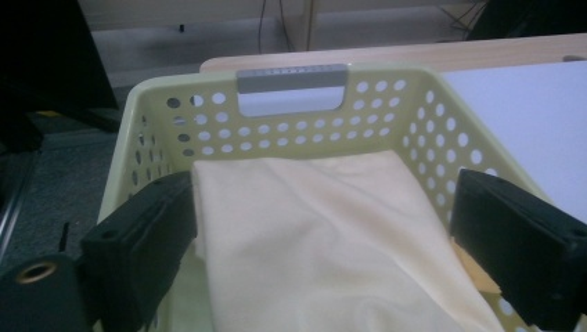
Comparing pixel (123,293) and pixel (231,122), the smaller distance from the camera belongs to pixel (123,293).
The range from the camera to pixel (147,173) is 17.7 cm.
As far as I can tell, pixel (133,174) is 15.8 cm from the camera.
